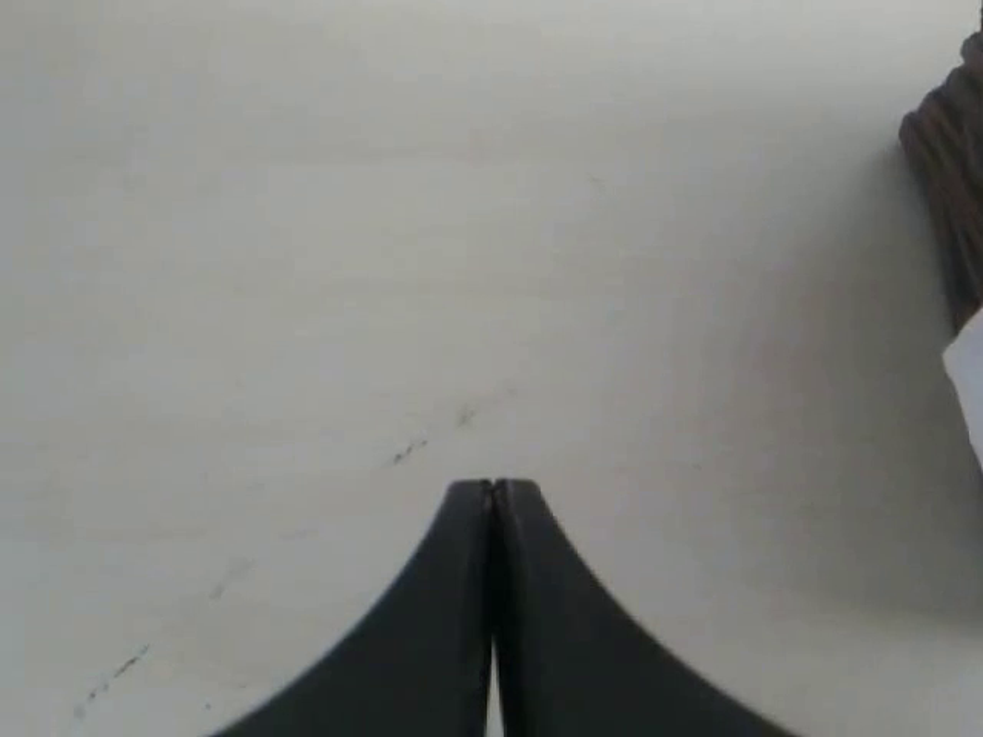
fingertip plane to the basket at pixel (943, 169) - 20.2 cm.
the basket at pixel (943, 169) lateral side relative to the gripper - Right.
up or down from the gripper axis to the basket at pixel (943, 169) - Up.
